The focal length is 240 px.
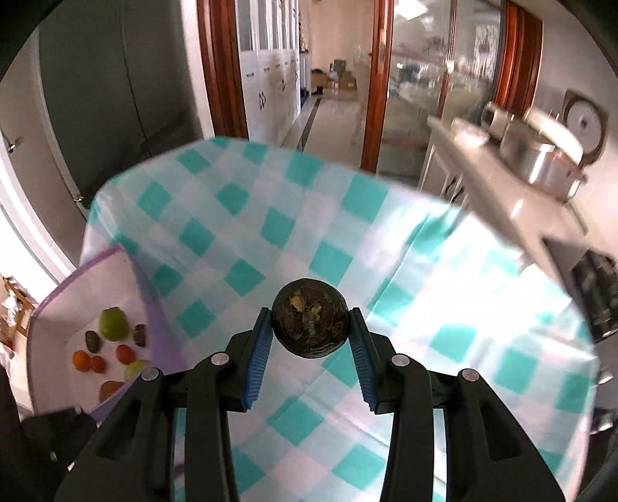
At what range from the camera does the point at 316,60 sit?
3.890 m

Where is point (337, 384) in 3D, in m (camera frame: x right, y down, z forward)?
(0.037, 0.174, 0.292)

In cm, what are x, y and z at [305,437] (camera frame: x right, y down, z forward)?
(-0.6, 23.4, 24.3)

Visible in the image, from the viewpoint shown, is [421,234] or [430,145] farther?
[430,145]

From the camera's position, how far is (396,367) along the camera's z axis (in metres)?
0.073

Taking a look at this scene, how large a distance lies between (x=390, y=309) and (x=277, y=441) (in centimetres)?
24.5

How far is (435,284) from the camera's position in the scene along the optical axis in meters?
0.292

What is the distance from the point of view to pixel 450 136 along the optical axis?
66.6cm

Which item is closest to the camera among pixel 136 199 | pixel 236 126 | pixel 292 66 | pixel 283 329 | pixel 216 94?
pixel 283 329

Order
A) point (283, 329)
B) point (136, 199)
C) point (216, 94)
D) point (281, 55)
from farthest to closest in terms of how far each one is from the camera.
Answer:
point (281, 55) → point (216, 94) → point (136, 199) → point (283, 329)

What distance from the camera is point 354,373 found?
301 millimetres

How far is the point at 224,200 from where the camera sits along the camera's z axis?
16.26 inches

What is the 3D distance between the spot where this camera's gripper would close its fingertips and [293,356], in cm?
21.9

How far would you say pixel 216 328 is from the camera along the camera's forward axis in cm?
34.3

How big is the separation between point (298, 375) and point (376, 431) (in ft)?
0.445

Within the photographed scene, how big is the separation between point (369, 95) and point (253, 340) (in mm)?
1182

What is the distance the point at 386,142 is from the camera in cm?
115.9

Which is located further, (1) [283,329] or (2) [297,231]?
(2) [297,231]

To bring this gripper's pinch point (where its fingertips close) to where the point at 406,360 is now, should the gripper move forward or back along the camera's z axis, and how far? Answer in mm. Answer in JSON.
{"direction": "back", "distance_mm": 52}

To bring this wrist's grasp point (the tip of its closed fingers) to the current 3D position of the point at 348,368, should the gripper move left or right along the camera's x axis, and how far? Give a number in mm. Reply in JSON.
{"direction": "right", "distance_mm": 53}

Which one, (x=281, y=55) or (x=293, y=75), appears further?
(x=293, y=75)

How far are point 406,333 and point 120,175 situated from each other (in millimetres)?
548

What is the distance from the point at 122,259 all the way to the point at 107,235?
2.59 inches

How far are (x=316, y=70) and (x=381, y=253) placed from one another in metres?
5.531

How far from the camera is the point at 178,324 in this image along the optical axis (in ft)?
1.123

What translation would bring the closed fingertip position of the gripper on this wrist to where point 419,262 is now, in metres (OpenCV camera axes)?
(0.149, -0.029, 0.175)

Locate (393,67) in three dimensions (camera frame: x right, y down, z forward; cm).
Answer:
(39.8, -90.9, 81.8)
